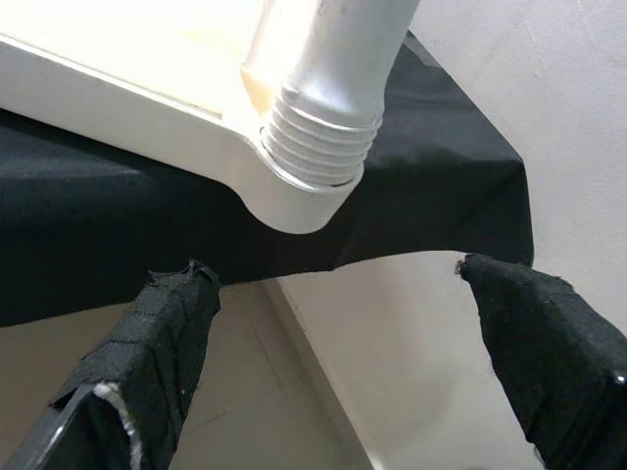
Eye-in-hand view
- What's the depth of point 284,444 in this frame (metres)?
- Roughly 0.817 metres
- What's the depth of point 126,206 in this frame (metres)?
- Roughly 0.211 metres
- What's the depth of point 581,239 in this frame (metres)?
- Roughly 0.436 metres
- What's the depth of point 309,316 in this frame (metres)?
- Roughly 0.950 metres
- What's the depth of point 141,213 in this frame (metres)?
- Roughly 0.217 metres
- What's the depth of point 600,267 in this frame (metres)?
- Roughly 0.427 metres
